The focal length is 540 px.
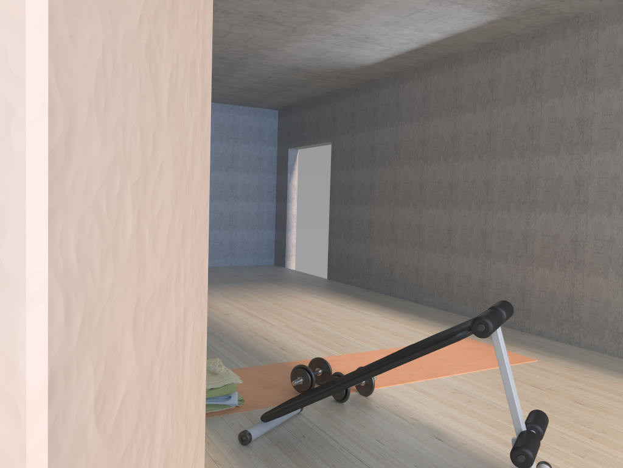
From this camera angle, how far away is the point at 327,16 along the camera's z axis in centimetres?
471

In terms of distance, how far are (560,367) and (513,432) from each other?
1392 mm

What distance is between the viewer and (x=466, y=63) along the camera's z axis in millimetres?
5642

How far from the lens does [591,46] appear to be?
14.5 ft

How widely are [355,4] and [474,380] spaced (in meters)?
3.04

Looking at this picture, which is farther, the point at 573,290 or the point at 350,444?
the point at 573,290

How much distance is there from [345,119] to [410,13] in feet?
10.4

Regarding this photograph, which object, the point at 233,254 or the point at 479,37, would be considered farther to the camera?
the point at 233,254

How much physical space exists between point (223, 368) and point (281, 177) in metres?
6.64

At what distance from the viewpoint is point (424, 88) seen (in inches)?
245

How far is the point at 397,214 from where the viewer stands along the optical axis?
6.67 meters

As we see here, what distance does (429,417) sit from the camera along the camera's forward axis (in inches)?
116

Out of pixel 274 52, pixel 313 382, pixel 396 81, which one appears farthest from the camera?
pixel 396 81

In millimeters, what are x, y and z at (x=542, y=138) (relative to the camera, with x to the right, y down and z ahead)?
(2077, -860, 4840)

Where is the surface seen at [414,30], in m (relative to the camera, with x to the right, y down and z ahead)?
(0.95, -1.89, 5.00)

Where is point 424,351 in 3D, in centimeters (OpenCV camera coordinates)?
(45, 47, 214)

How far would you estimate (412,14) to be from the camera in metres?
4.60

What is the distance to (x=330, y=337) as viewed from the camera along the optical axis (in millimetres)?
4628

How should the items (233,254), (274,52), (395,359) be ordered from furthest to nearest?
(233,254), (274,52), (395,359)

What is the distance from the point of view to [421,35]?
5134mm

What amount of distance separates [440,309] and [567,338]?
5.15 feet

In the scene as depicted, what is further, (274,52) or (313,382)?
(274,52)

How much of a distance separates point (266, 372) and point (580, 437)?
189 centimetres
